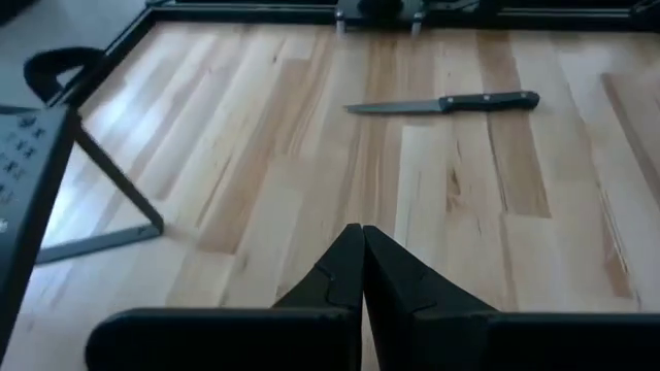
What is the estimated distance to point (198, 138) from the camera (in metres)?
0.383

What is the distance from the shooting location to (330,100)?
0.406 m

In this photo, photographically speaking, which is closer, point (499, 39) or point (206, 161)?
point (206, 161)

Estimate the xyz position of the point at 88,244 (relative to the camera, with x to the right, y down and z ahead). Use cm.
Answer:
(-22.6, 5.2, 30.6)

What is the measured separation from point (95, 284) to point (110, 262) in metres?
0.021

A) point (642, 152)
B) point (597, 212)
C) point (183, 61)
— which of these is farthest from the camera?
point (183, 61)

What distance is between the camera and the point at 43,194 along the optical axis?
172mm

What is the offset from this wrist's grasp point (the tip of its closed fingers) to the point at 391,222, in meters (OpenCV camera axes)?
(0.043, 0.011, 0.189)

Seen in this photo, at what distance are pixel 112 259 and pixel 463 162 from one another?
0.342 meters

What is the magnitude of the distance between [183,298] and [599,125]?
441 millimetres

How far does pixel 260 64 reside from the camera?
0.464 m

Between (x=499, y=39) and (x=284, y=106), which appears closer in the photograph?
(x=284, y=106)

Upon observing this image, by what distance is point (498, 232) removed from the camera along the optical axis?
285 mm

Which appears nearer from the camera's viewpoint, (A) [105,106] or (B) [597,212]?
(B) [597,212]

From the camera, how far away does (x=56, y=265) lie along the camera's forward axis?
0.298 meters

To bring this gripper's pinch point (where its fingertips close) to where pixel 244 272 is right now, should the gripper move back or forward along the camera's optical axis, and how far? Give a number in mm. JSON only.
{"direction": "forward", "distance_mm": 171}

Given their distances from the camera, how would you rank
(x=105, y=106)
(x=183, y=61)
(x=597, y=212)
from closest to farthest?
1. (x=597, y=212)
2. (x=105, y=106)
3. (x=183, y=61)

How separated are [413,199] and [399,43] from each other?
0.873 feet

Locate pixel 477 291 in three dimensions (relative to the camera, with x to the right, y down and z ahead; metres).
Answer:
(0.112, 0.079, 0.256)

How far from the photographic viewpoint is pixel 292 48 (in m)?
0.481

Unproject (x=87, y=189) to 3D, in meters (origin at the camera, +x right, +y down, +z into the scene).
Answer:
(-0.259, 0.001, 0.350)

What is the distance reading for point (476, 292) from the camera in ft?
0.839

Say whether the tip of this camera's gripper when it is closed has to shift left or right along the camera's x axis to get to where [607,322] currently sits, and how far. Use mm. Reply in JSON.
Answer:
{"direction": "right", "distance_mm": 19}

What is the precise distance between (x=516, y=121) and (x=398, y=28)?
0.227 meters

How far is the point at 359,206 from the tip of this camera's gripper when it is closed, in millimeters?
202

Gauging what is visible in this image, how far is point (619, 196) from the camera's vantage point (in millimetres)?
297

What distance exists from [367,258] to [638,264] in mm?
292
